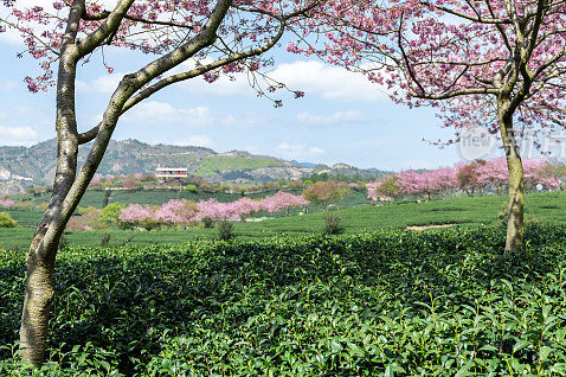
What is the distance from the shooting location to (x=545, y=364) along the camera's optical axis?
3.20 metres

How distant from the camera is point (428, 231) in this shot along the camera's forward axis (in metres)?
13.4

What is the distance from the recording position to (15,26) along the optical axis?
7.66 m

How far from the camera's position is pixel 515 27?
9.12 m

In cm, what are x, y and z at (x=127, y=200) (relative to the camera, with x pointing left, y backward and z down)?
(1785, -5490, 134)

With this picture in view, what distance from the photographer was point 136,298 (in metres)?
6.09

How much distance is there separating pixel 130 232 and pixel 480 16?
15.8m

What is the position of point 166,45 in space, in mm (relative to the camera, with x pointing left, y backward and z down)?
(2010, -8058, -2452)

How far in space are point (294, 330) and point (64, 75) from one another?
11.9ft

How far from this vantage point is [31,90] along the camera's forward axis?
7.87 meters

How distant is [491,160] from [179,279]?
133 feet

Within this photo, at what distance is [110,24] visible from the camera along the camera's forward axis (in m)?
5.02

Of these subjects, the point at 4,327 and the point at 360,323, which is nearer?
the point at 360,323

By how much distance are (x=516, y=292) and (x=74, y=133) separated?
201 inches

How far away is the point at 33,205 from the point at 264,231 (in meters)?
42.5

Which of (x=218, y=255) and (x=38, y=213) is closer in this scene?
(x=218, y=255)

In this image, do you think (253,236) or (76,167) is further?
(253,236)

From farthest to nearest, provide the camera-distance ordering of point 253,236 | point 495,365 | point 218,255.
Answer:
point 253,236, point 218,255, point 495,365

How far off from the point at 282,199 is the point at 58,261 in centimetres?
3360

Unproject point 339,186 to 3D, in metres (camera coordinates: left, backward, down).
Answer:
(-5.27, -47.48, -0.30)

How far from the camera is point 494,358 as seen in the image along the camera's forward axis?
10.6ft

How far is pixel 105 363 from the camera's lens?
3.59 meters

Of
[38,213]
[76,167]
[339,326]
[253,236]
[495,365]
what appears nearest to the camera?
[495,365]
